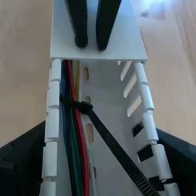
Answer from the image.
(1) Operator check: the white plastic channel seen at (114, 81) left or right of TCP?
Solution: right
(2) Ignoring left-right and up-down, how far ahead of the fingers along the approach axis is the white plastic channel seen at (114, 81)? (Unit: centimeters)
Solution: 3.4 cm
